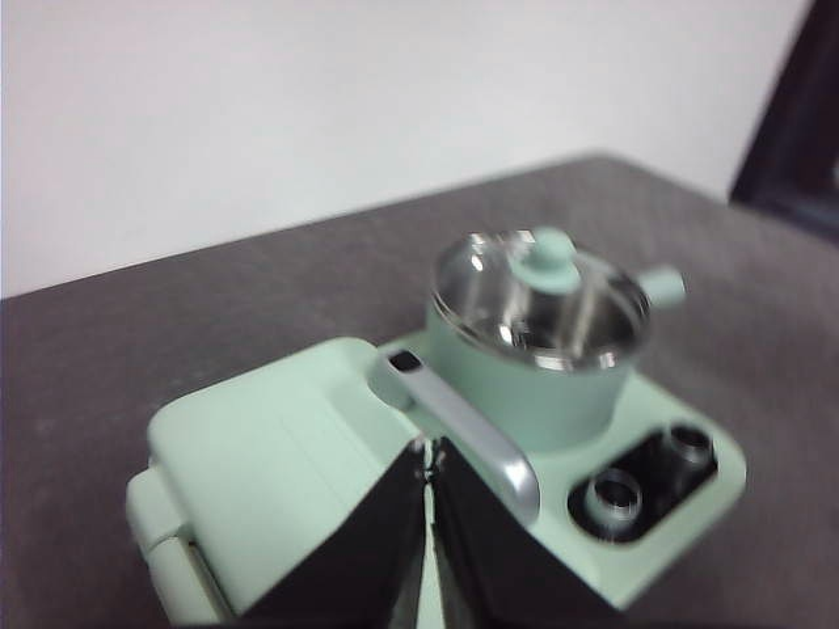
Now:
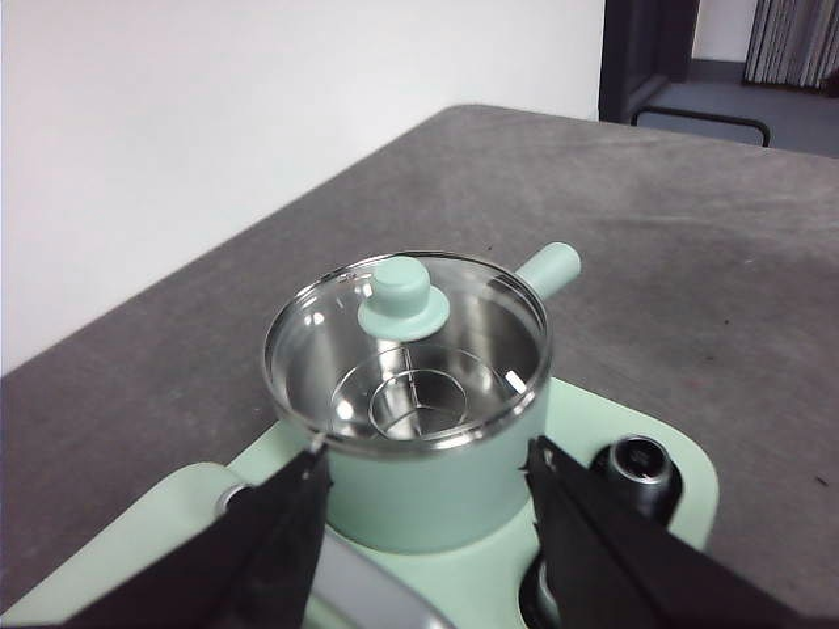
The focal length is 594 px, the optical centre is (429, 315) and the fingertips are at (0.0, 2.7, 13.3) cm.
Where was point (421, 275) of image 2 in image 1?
[567, 249]
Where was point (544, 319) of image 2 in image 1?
[648, 317]
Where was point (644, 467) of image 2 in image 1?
[691, 446]
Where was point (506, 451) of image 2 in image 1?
[586, 391]
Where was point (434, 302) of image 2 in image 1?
[570, 271]
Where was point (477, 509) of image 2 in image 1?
[551, 427]
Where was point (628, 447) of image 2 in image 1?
[682, 429]
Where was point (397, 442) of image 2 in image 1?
[512, 351]
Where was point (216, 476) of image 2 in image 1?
[371, 350]
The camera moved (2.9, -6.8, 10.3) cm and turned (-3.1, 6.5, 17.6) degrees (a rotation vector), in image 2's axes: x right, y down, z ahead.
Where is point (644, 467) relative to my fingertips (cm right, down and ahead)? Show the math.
Same point in image 1: (691, 446)
Lens distortion: small
Corrected for the turn = (691, 446) rotated by (3.1, -6.5, -17.6) degrees = (634, 337)
Disparity in y = 337 - 467 = -130 px
Pixels from centre = 337 - 315 = 22 px
Depth = (focal length * move down - pixels from centre * move ahead) / disparity = (594 * (-6.8) - 22 * 10.3) / (-130) = (-4039.2 - 226.6) / (-130) = -4265.8 / (-130) = 32.8 cm
Right of the camera = (x - centre x) * depth / focal length = (644 - 429) * 32.8 / 594 = 11.9 cm
Down from the camera = (y - centre y) * depth / focal length = (467 - 315) * 32.8 / 594 = 8.4 cm
From the fingertips = (right, down, depth) - fingertips = (11.9, 8.4, 32.8) - (0.0, 2.7, 13.3) = (11.9, 5.7, 19.5) cm
If I closed now, would that point be between the fingertips? no
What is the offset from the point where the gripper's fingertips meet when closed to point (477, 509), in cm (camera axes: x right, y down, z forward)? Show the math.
Same point in image 1: (551, 427)
Lens distortion: small
Corrected for the turn = (551, 427) rotated by (3.1, -6.5, -17.6) degrees = (505, 362)
Disparity in y = 362 - 509 = -147 px
Pixels from centre = 362 - 315 = 47 px
Depth = (focal length * move down - pixels from centre * move ahead) / disparity = (594 * (-6.8) - 47 * 10.3) / (-147) = (-4039.2 - 484.1) / (-147) = -4523.3 / (-147) = 30.8 cm
Right of the camera = (x - centre x) * depth / focal length = (477 - 429) * 30.8 / 594 = 2.5 cm
Down from the camera = (y - centre y) * depth / focal length = (509 - 315) * 30.8 / 594 = 10.1 cm
From the fingertips = (right, down, depth) - fingertips = (2.5, 10.1, 30.8) - (0.0, 2.7, 13.3) = (2.5, 7.4, 17.5) cm
If I closed now, would that point be between the fingertips? no
